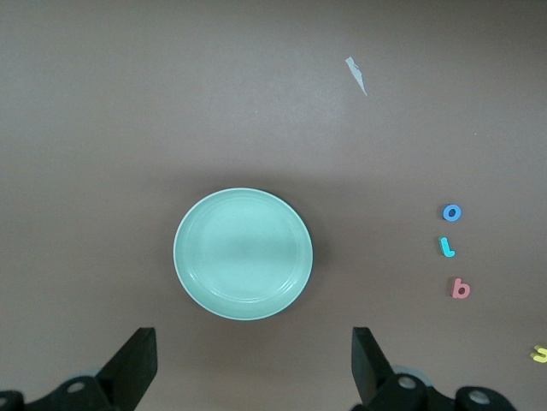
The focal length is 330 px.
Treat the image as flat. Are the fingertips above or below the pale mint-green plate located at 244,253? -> below
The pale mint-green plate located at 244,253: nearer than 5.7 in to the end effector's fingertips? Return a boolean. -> false
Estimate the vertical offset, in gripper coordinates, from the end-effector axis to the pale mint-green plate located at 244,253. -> 1.2 in down
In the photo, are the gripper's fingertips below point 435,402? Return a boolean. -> false
